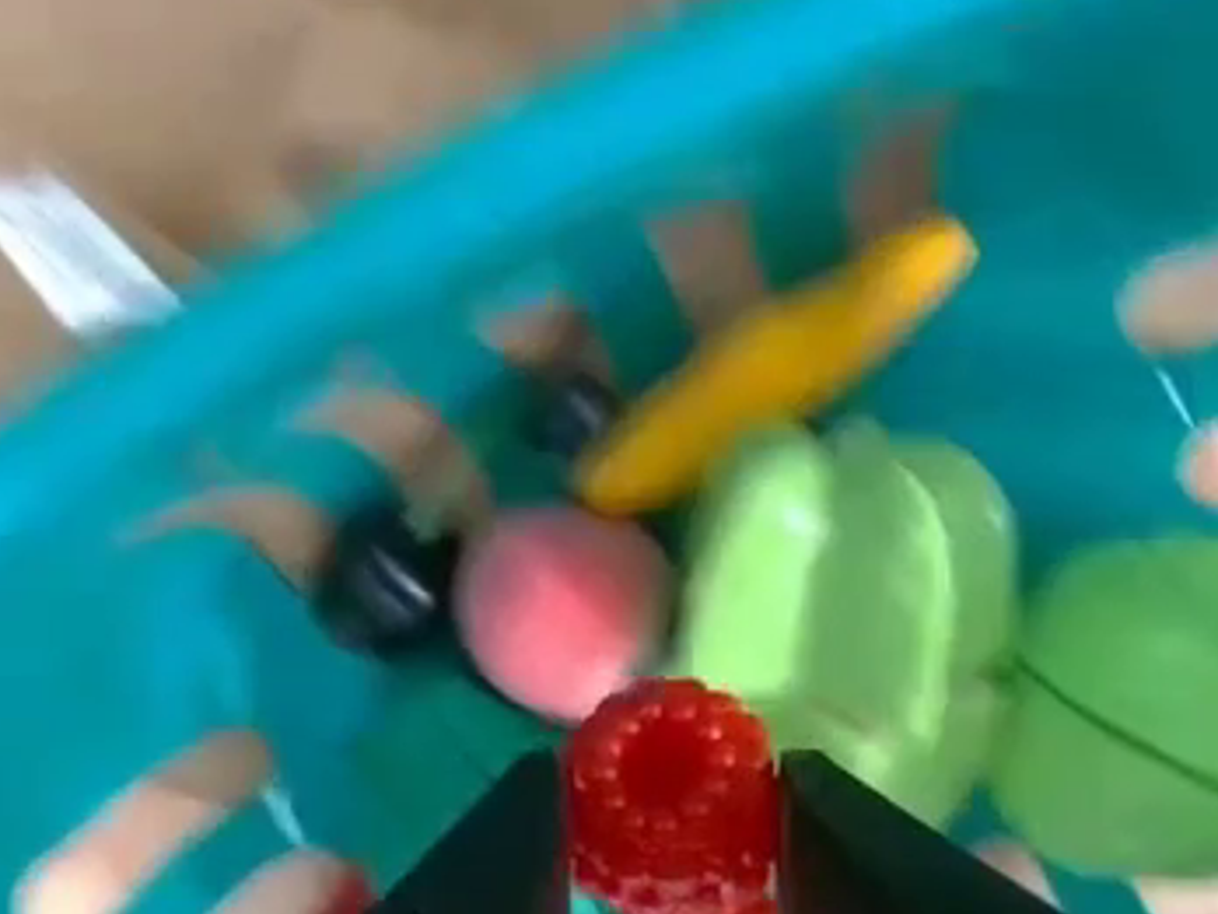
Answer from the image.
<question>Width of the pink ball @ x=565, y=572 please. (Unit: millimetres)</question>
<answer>About 31 mm across.</answer>
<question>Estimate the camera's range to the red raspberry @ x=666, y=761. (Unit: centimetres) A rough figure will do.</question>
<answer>About 10 cm.</answer>
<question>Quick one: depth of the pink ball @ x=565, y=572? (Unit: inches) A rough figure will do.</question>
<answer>Around 6 in.</answer>
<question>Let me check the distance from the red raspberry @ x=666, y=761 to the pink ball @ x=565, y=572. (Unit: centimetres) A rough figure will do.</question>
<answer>The distance is about 6 cm.</answer>
